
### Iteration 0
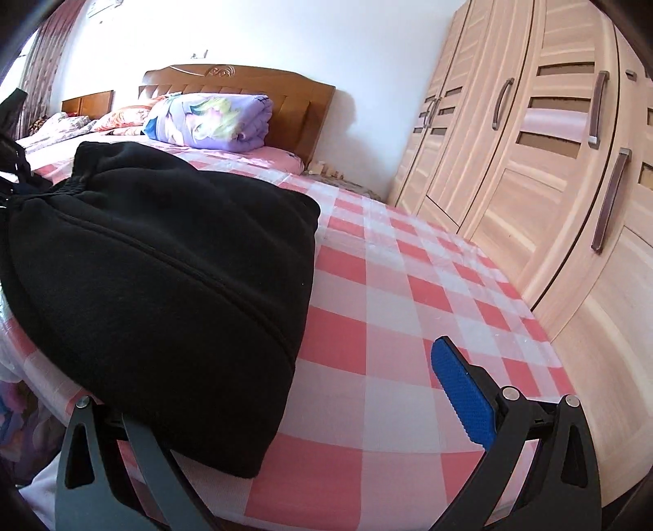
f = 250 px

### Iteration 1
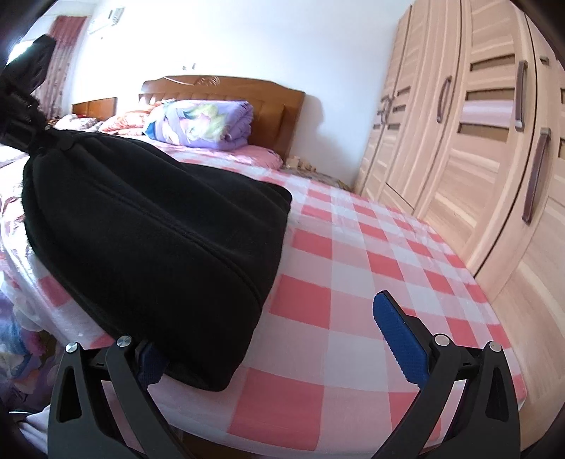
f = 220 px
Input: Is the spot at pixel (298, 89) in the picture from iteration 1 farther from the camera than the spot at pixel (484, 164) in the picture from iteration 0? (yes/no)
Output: Yes
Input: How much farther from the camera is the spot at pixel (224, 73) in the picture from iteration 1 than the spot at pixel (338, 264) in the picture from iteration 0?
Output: 1278 millimeters
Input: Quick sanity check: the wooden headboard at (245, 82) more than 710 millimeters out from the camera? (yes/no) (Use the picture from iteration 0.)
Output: Yes
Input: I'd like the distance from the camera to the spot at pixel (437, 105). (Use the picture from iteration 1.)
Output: 549 millimeters
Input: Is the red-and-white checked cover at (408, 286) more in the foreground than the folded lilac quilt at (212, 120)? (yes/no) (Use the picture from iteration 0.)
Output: Yes
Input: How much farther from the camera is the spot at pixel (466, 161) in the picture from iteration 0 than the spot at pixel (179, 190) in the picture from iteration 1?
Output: 572 millimeters
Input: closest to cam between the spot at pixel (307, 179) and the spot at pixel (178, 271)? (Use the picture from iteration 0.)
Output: The spot at pixel (178, 271)
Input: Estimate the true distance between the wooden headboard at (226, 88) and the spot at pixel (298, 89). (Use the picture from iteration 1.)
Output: 626 millimeters
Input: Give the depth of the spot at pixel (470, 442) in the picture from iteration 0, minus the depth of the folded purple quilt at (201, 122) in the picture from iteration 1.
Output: -1007 millimeters
